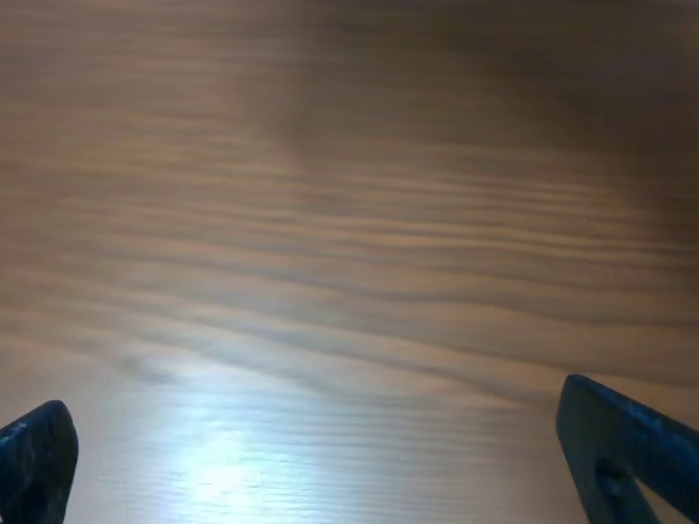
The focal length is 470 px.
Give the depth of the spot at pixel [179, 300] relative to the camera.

Estimated at 0.228 m.

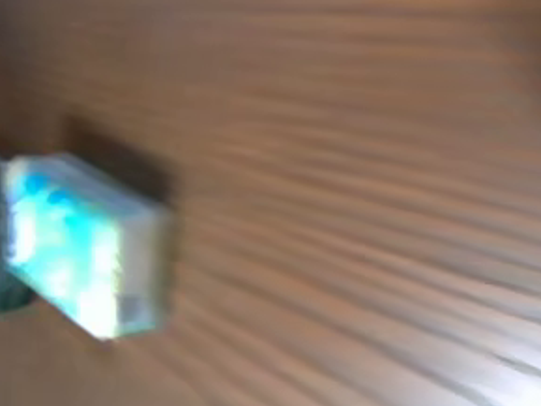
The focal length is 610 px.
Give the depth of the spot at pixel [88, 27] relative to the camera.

Estimated at 0.270 m.

